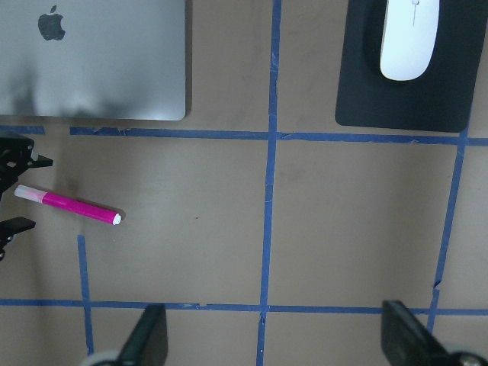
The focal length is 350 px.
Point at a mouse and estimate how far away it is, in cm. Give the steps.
Pixel: (410, 19)
Edge pixels: (383, 36), (434, 42)
Size in pixels = √((434 - 383)² + (42 - 36)²) = 51 px
Physical size ≈ 5.9 cm
Depth = focal length · physical size / size in pixels = 350 · 5.9 / 51 = 40.5 cm
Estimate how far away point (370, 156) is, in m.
0.444
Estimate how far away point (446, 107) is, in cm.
42.9
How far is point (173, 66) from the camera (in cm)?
41.3
